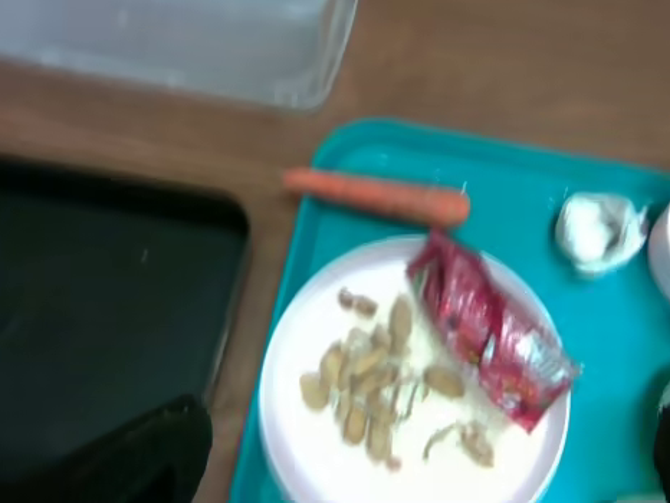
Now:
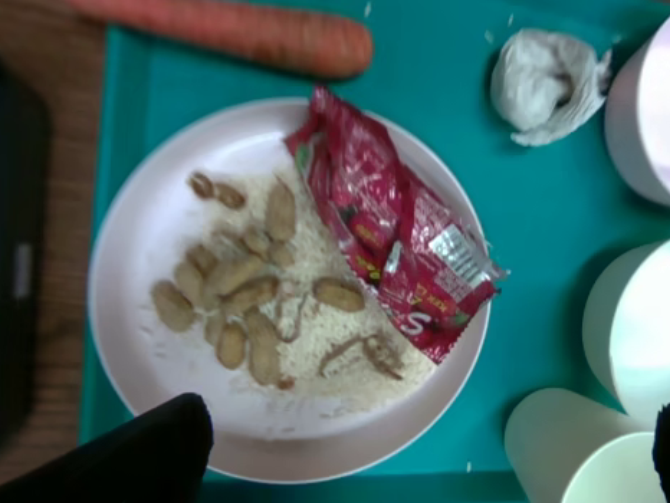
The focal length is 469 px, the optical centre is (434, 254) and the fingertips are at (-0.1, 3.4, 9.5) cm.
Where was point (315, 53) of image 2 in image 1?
[431, 210]
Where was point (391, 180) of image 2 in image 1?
[484, 295]
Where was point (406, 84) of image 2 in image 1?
[492, 233]
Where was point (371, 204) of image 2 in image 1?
[470, 312]
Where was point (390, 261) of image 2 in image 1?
[487, 351]
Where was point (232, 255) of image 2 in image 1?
[363, 348]
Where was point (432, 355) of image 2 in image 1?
[524, 425]
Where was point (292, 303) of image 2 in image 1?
[407, 387]
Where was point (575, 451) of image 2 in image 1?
out of view
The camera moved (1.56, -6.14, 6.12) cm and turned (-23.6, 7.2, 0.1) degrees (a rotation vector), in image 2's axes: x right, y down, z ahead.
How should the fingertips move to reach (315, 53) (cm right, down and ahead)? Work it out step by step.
Same point in image 1: (431, 210)
Lens distortion: small
Without the rotation = (431, 210) rotated by (23.6, -7.2, -0.1) degrees = (366, -7)
Shift in y = -7 - 53 = -60 px
Pixels from centre = -7 - 254 = -261 px
Depth = (focal length × move down - pixels from centre × move ahead) / shift = (469 × (-6.14) - (-261) × 6.12) / (-60) = (-2879.66 - (-1597.32)) / (-60) = -1282.34 / (-60) = 21.4 cm
Right of the camera = (x - centre x) × depth / focal length = (315 - 434) × 21.4 / 469 = -5.4 cm
Down from the camera = (y - centre y) × depth / focal length = (53 - 254) × 21.4 / 469 = -9.2 cm
Offset = (right, down, depth) - fingertips = (-5.4, -9.2, 21.4) - (-0.1, 3.4, 9.5) = (-5.3, -12.6, 11.9) cm
Between the fingers? no
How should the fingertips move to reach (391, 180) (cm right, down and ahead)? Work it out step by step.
Same point in image 1: (484, 295)
Lens distortion: small
Without the rotation = (484, 295) rotated by (23.6, -7.2, -0.1) degrees = (425, 96)
Shift in y = 96 - 180 = -84 px
Pixels from centre = 96 - 254 = -158 px
Depth = (focal length × move down - pixels from centre × move ahead) / shift = (469 × (-6.14) - (-158) × 6.12) / (-84) = (-2879.66 - (-966.96)) / (-84) = -1912.7 / (-84) = 22.8 cm
Right of the camera = (x - centre x) × depth / focal length = (391 - 434) × 22.8 / 469 = -2.1 cm
Down from the camera = (y - centre y) × depth / focal length = (180 - 254) × 22.8 / 469 = -3.6 cm
Offset = (right, down, depth) - fingertips = (-2.1, -3.6, 22.8) - (-0.1, 3.4, 9.5) = (-2.0, -7.0, 13.3) cm
Between the fingers? no
